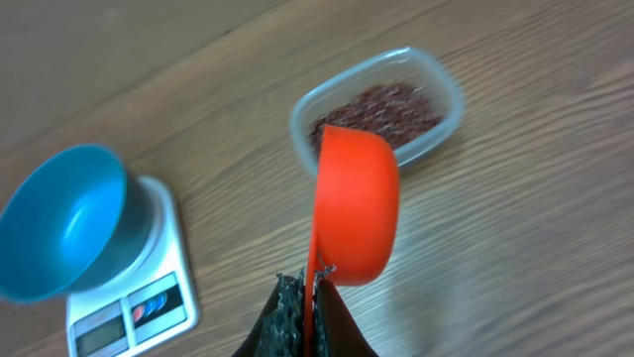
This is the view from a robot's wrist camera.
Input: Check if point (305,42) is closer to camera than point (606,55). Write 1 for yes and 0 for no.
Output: 0
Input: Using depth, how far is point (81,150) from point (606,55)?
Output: 587 mm.
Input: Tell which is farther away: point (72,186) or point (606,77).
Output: Point (72,186).
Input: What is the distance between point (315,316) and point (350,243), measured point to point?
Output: 36 mm.
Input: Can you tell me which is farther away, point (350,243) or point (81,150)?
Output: Point (81,150).
